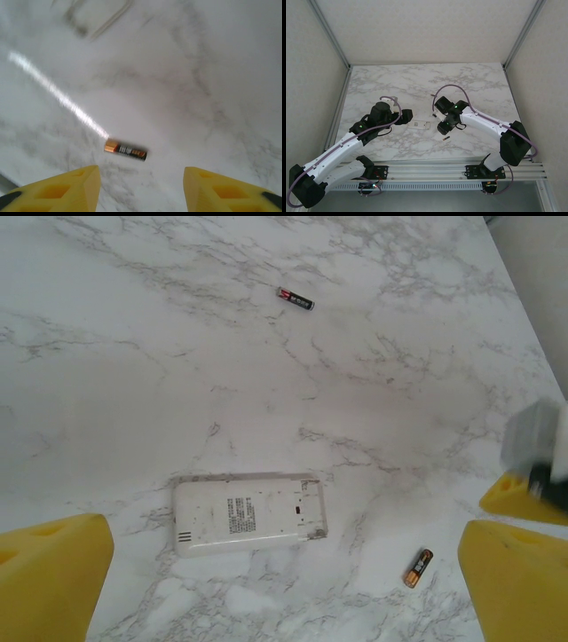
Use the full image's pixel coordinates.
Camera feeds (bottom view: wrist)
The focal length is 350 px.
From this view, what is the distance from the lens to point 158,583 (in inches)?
9.30

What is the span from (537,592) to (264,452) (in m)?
0.25

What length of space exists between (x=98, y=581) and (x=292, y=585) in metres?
0.21

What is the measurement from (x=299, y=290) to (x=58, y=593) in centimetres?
37.1

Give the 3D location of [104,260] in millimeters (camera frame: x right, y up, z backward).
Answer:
(-152, 141, -292)

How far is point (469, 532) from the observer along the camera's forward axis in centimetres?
9.1

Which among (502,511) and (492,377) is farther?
(492,377)

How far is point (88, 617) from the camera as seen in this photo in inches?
3.40

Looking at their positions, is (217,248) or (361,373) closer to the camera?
(217,248)

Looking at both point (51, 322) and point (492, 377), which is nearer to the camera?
point (51, 322)

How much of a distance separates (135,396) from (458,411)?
389mm

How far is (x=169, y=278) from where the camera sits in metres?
0.32

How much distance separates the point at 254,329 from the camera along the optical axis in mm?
342

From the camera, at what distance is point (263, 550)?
0.908ft

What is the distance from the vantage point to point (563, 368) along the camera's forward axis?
63.6cm

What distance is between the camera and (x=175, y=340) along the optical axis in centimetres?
30.0

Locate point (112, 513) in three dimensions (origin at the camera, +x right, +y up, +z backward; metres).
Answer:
(-0.117, -0.059, -0.237)

